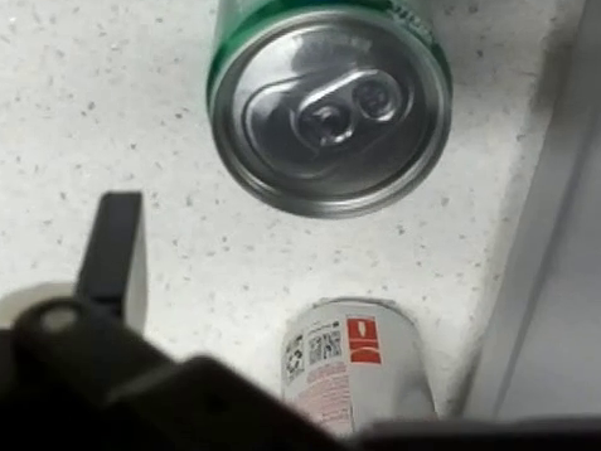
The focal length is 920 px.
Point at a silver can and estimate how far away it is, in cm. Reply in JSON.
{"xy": [354, 383], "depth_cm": 32.3}
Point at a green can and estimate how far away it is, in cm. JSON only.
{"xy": [326, 77], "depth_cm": 20.2}
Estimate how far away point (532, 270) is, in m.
0.332
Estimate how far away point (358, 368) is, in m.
0.328
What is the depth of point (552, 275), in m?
0.350
